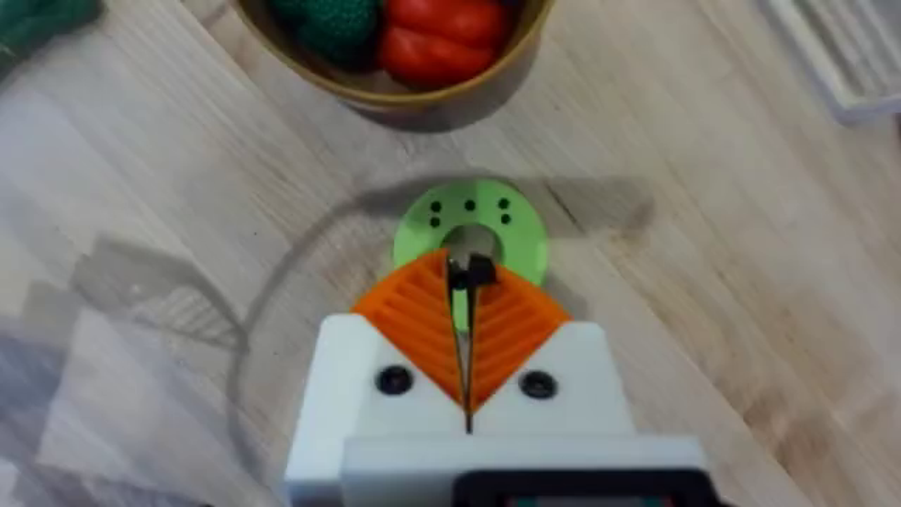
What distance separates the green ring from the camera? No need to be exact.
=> about 29 centimetres
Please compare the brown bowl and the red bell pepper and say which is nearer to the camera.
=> the red bell pepper
